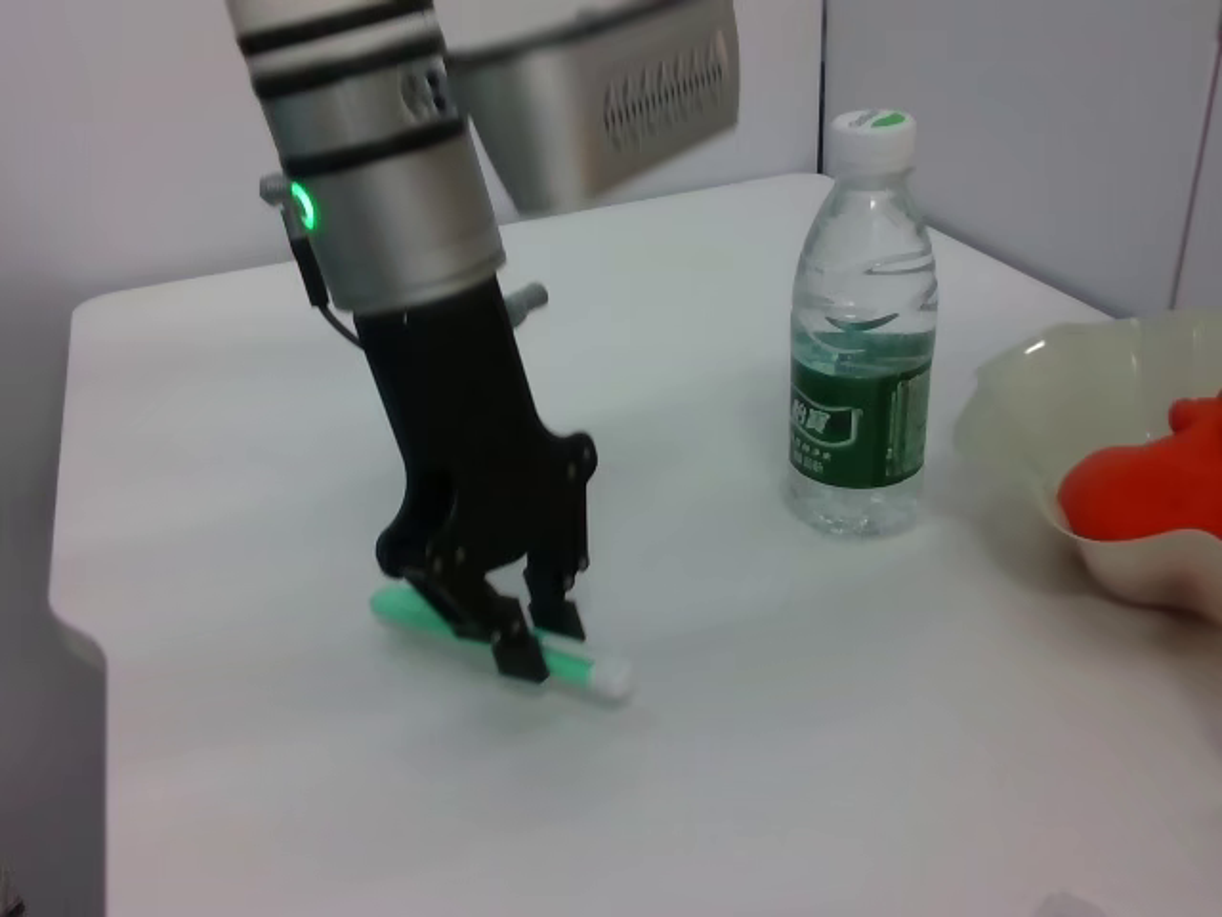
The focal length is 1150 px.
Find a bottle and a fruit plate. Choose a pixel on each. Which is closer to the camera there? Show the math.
Bottle: pixel (867, 281), depth ≈ 45.7 cm
Fruit plate: pixel (1079, 390), depth ≈ 54.8 cm
Depths: 45.7 < 54.8
Answer: bottle
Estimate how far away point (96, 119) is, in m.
0.780
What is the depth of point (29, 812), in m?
1.002
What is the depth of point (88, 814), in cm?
102.6
